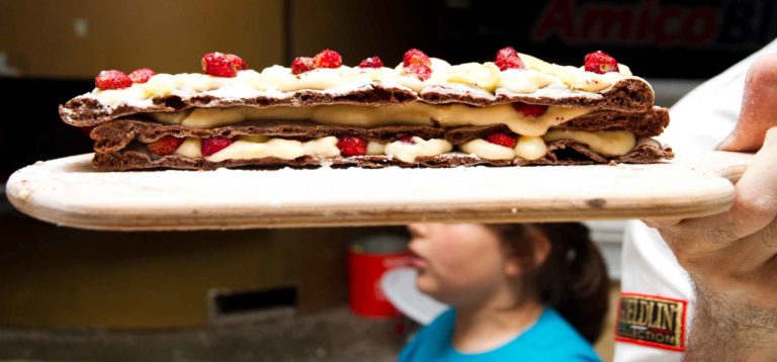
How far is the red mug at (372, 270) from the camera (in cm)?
133.7
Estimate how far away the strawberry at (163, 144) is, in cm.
50.4
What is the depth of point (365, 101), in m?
0.515
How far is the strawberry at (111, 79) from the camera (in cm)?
50.3
